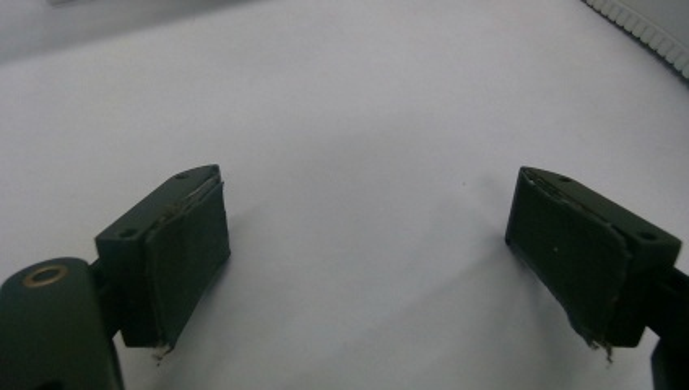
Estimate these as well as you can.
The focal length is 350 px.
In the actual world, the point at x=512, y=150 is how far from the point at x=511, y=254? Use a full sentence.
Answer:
The vector from the point at x=512, y=150 to the point at x=511, y=254 has a length of 3.9 cm.
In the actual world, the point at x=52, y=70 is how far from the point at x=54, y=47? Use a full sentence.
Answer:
The vector from the point at x=52, y=70 to the point at x=54, y=47 has a length of 1.6 cm.
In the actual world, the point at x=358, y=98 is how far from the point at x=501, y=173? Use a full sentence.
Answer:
The vector from the point at x=358, y=98 to the point at x=501, y=173 has a length of 5.7 cm.
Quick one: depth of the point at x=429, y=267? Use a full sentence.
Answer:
The point at x=429, y=267 has a depth from the camera of 10.0 cm.
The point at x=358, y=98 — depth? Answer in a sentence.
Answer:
The camera's distance to the point at x=358, y=98 comes out to 13.3 cm.
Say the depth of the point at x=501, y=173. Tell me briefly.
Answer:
The point at x=501, y=173 is at a depth of 11.0 cm.
